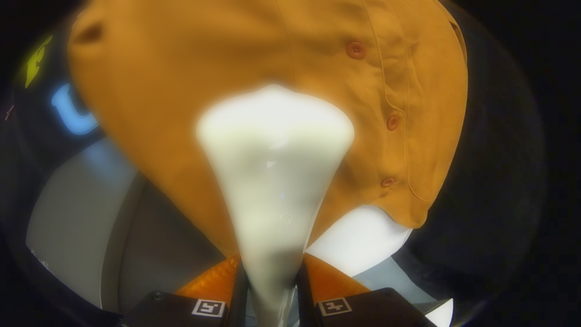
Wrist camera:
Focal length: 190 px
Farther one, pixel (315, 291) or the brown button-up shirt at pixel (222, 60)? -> brown button-up shirt at pixel (222, 60)
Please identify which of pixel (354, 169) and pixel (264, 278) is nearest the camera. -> pixel (264, 278)
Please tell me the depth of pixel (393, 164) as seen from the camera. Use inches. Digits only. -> 7.3
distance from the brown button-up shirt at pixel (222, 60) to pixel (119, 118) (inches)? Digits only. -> 4.0
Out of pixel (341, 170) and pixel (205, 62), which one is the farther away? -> pixel (341, 170)
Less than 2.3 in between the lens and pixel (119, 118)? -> no
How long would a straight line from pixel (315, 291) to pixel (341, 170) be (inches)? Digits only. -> 4.7
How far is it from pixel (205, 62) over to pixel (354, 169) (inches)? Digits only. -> 6.4
